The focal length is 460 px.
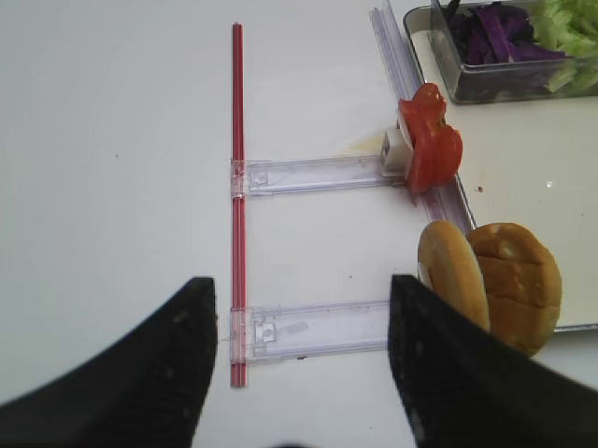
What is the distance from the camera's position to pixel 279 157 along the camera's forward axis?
422 mm

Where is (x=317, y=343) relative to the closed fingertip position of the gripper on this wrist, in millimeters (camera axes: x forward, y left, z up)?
(207, -11, -73)

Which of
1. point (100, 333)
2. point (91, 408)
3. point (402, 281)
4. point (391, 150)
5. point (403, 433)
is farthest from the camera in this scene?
point (391, 150)

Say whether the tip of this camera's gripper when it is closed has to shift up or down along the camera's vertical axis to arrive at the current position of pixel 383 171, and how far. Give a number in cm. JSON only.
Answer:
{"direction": "up", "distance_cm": 5.5}

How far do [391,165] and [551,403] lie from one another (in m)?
0.339

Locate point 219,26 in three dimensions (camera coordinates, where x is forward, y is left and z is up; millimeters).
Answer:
(531, 94, 203)

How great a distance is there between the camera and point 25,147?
435 millimetres

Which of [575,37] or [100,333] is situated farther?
[575,37]

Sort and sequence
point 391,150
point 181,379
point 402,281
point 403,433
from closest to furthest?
point 181,379
point 402,281
point 403,433
point 391,150

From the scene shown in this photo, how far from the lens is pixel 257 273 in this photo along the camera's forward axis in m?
0.359

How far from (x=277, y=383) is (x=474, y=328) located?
251 mm

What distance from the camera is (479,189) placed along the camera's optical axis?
15.62 inches

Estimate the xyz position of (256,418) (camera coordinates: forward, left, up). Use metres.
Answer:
(0.302, 0.029, -0.142)

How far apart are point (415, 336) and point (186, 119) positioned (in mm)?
395

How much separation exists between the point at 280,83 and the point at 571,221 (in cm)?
29.6

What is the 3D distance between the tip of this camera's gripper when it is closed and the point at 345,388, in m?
0.216

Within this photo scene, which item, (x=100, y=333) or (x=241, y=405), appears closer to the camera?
(x=241, y=405)

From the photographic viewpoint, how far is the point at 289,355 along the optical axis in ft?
1.062

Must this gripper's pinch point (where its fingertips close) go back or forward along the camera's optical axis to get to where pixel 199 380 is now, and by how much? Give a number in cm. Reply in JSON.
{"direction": "back", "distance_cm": 1.8}

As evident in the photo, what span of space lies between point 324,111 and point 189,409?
383mm

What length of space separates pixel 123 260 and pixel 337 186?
0.188 meters

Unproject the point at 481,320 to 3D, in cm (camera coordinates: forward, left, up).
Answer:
(24.2, -9.5, -6.2)

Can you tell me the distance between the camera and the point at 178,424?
0.291 ft

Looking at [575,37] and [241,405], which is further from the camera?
[575,37]

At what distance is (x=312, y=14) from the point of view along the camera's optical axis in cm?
54.0

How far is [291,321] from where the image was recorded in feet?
1.105

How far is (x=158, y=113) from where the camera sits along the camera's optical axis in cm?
45.7
